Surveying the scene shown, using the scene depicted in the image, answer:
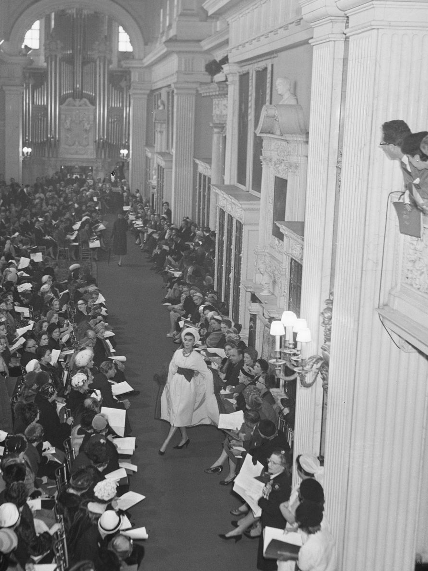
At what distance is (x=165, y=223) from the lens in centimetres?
2794

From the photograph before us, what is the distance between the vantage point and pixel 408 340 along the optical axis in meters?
6.33

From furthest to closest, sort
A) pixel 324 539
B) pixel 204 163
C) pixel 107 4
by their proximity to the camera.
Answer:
pixel 107 4 → pixel 204 163 → pixel 324 539

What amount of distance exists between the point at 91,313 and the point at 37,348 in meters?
3.50

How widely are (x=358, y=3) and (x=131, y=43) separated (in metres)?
35.2

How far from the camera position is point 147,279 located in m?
24.6

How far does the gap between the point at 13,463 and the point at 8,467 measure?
0.22 feet

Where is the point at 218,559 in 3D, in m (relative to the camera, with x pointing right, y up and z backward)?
(0.04, -2.85, -9.23)

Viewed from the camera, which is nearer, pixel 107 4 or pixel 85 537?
pixel 85 537

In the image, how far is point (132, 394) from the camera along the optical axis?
14.5 m

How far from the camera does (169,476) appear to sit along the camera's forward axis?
11.3 metres

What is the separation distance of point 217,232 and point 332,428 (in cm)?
1212

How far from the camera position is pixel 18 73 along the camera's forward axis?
41.5 meters

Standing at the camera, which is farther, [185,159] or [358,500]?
[185,159]

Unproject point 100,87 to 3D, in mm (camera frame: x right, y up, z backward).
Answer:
(-6103, 10674, -47745)

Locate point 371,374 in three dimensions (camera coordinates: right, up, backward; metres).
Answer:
(1.26, -0.71, -7.06)

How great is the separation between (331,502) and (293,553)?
1.91 ft

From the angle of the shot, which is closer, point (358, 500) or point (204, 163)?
point (358, 500)

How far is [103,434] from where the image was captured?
960cm

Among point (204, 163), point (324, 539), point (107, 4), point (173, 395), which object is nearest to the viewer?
point (324, 539)

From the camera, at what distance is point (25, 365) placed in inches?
487

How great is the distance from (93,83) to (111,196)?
37.3ft

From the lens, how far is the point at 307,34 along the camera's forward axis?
11761mm
